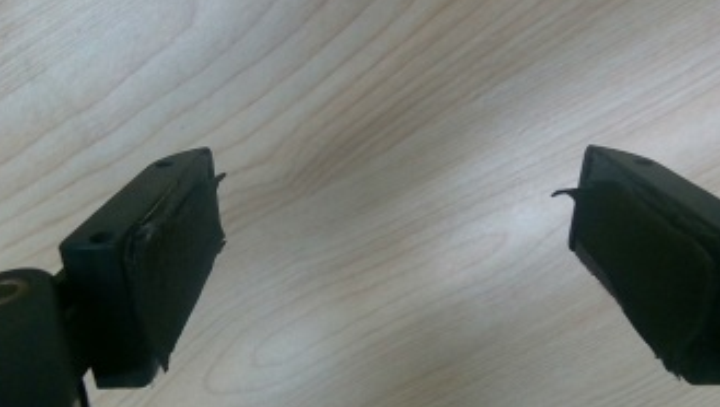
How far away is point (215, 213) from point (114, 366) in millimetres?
40

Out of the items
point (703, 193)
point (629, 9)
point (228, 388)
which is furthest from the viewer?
point (228, 388)

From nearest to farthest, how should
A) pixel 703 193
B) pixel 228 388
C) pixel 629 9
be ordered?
pixel 703 193 < pixel 629 9 < pixel 228 388

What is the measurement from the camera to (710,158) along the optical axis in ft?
0.539

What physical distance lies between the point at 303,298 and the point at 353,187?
4.5cm

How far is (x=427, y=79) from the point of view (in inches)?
6.42

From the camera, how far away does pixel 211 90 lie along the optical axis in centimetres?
16.6

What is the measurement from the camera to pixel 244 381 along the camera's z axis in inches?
7.18

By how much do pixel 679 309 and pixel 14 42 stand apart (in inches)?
8.21

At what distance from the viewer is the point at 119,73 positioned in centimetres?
16.6

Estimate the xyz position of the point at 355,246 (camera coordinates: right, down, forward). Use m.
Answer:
(-0.002, 0.015, 0.173)

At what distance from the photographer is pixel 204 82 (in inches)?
6.51

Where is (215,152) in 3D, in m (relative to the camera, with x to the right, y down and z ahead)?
(-0.052, -0.018, 0.169)

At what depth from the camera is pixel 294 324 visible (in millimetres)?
178

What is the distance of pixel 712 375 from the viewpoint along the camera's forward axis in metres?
0.075

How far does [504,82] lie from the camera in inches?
6.39

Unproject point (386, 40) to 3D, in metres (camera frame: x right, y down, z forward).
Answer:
(0.009, -0.056, 0.161)

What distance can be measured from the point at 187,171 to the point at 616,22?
14.8 centimetres

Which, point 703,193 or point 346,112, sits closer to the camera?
point 703,193

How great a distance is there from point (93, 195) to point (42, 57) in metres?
0.052

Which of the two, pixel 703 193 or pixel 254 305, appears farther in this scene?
pixel 254 305

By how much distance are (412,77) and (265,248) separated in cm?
8.0
